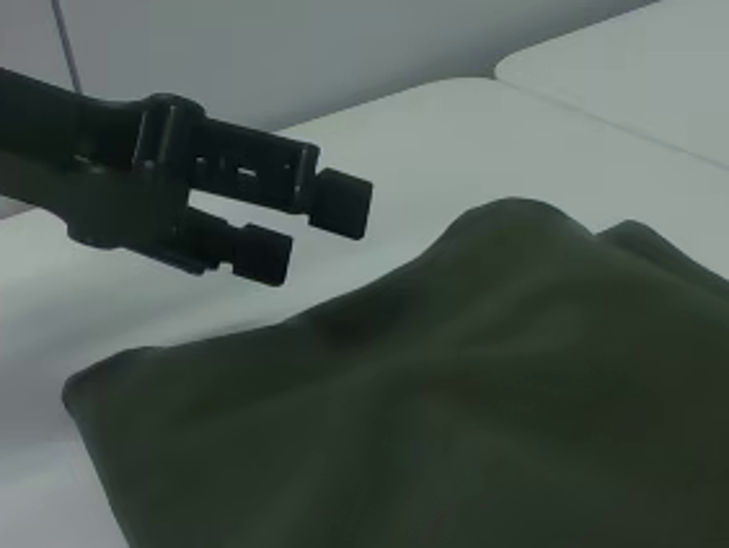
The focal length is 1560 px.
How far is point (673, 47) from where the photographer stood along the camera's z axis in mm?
801

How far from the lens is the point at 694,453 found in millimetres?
457

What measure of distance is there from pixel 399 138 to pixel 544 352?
252 millimetres

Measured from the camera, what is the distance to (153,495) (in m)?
0.49

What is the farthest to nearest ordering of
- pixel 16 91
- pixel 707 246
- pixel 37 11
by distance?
pixel 37 11 > pixel 707 246 > pixel 16 91

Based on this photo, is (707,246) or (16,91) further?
(707,246)

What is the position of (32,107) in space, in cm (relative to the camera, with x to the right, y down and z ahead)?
(-10.5, -5.3, 49.0)

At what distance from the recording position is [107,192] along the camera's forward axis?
1.656 feet

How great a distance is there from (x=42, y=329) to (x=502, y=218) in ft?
0.62

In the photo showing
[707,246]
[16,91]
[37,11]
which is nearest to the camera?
[16,91]

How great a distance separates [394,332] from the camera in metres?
0.56

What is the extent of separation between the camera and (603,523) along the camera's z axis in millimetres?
434

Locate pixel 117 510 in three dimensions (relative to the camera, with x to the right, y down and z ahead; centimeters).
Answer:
(-7.7, 7.3, 48.6)

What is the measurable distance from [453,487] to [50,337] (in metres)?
0.22

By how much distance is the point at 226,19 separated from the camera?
2.522ft

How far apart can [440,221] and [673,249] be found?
109 mm

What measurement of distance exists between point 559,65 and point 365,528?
0.42m

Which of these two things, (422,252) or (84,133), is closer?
(84,133)

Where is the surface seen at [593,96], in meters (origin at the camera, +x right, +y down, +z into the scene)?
(0.110, -0.086, 0.757)

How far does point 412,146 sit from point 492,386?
252 mm

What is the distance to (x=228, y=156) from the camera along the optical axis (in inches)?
20.55

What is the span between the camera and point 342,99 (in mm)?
813

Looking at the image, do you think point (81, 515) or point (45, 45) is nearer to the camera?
point (81, 515)
